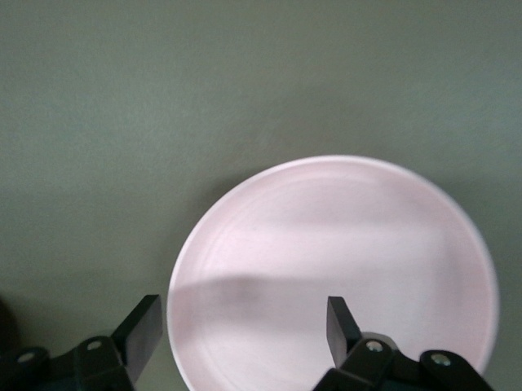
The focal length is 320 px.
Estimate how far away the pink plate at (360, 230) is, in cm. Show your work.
Actual size ≈ 19.9 cm
Opposite edges: (170, 289), (488, 254)
Size in the image = √((488 - 170)² + (289 - 254)²) = 320 px
Depth = focal length · actual size / size in the image = 320 · 19.9 / 320 = 19.9 cm
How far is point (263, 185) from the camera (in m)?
0.201
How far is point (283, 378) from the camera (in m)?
0.225
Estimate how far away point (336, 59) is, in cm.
20.4
